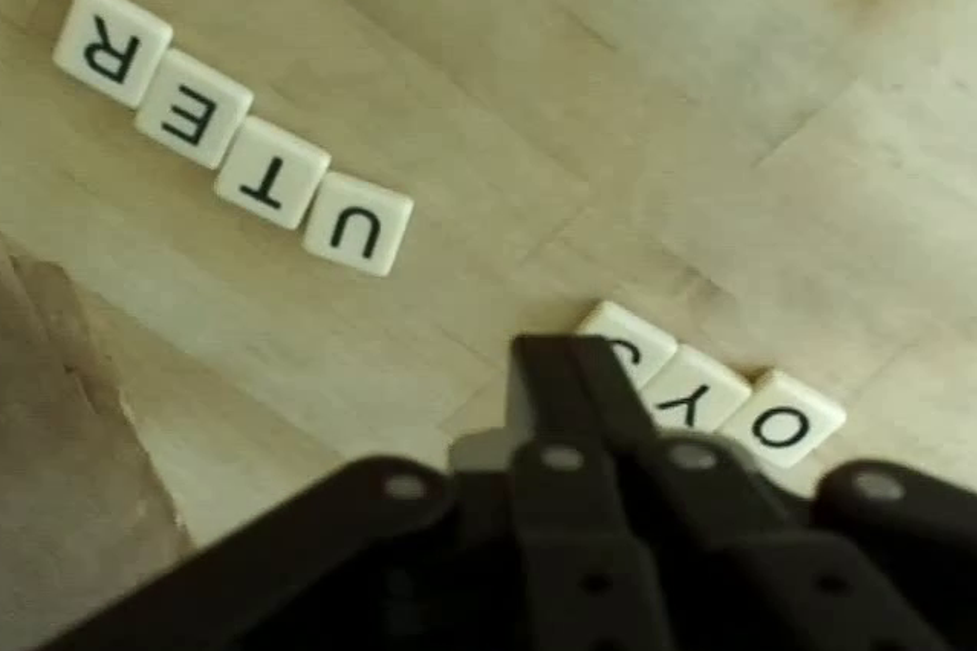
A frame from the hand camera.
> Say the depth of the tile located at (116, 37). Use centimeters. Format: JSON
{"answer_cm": 21.1}
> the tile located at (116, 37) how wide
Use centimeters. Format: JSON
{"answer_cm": 1.9}
